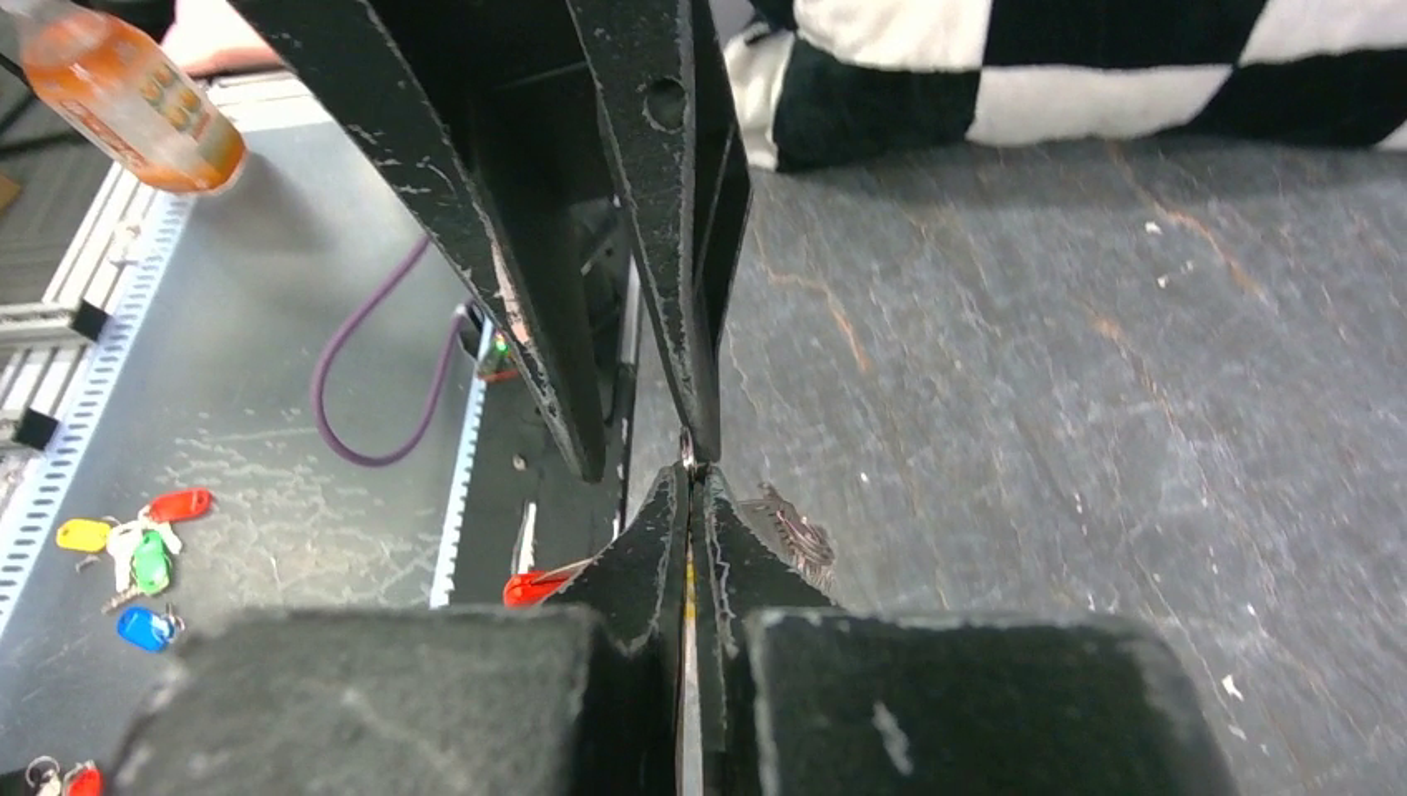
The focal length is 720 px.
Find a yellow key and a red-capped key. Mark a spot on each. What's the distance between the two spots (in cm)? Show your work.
Yellow key: pixel (80, 538), depth: about 54.3 cm
Red-capped key: pixel (183, 504), depth: about 54.3 cm
Gap in the image plane: about 8.3 cm
Depth gap = 54.3 - 54.3 = 0.0 cm
Straight-line distance = sqrt(gap in the image plane^2 + depth gap^2) = sqrt(8.3^2 + 0.0^2) = 8.3 cm
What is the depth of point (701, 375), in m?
0.159
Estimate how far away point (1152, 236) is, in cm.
51.6
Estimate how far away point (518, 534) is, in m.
0.491
